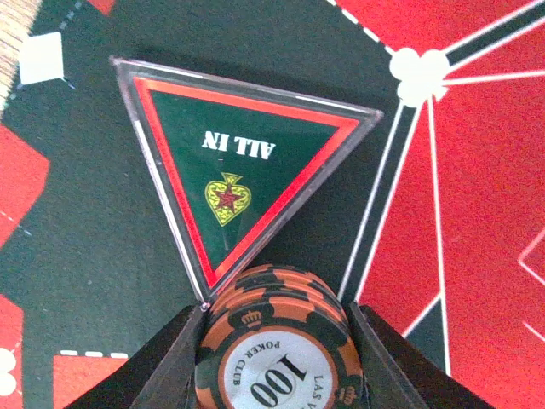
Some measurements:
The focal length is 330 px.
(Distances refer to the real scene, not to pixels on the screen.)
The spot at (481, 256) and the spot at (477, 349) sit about 29 millimetres from each other.
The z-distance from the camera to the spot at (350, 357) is 62 millimetres.
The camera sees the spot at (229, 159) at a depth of 89 millimetres.
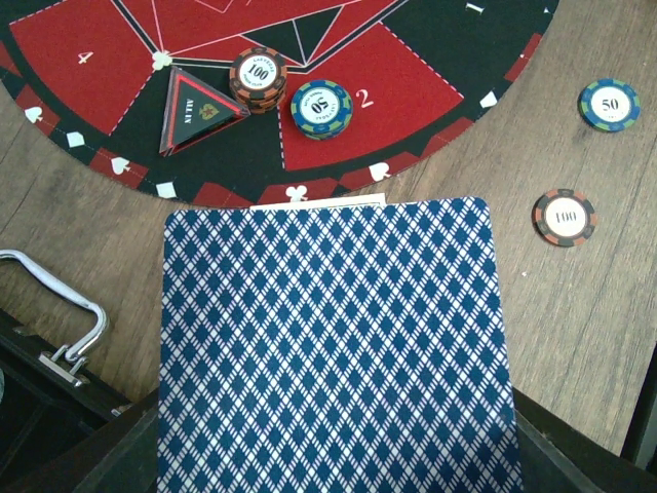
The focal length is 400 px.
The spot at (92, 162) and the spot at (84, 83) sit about 66 millimetres from each other.
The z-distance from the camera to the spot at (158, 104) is 299 millimetres.
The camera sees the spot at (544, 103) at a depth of 285 millimetres.
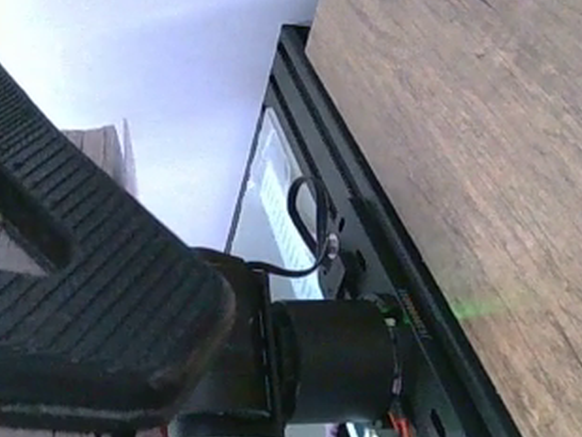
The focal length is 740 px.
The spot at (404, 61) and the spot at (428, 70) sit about 27 millimetres from each other.
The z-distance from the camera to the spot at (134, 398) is 58 millimetres.
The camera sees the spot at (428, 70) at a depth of 379 millimetres.
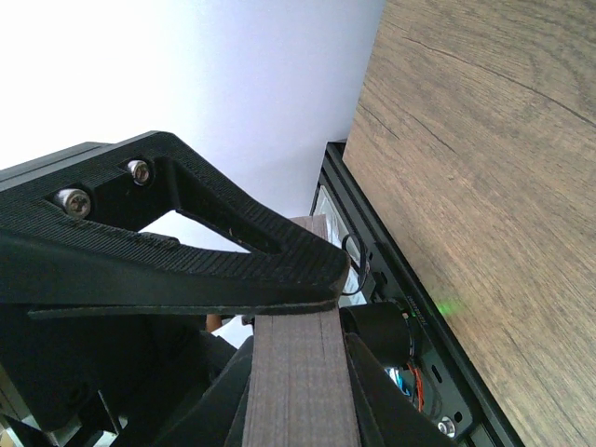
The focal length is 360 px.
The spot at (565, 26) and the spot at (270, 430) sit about 261 millimetres from each other.
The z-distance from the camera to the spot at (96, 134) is 469 millimetres.
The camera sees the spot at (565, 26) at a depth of 205 millimetres.
